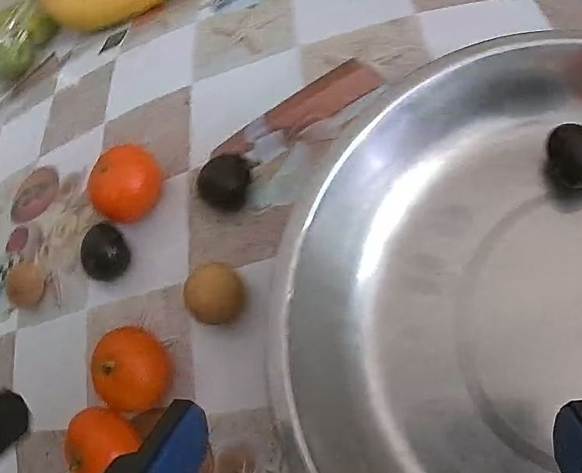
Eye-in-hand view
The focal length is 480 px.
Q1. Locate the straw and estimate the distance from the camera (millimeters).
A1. I can't see the straw here.

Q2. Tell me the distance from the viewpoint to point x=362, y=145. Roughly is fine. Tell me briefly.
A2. The depth of point x=362, y=145 is 177 mm.

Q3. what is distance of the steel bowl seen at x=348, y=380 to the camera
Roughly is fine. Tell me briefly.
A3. Looking through the camera, the steel bowl seen at x=348, y=380 is about 163 mm away.

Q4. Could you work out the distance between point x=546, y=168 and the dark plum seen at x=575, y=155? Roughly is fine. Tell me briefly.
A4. The dark plum seen at x=575, y=155 lies at a distance from point x=546, y=168 of about 20 mm.

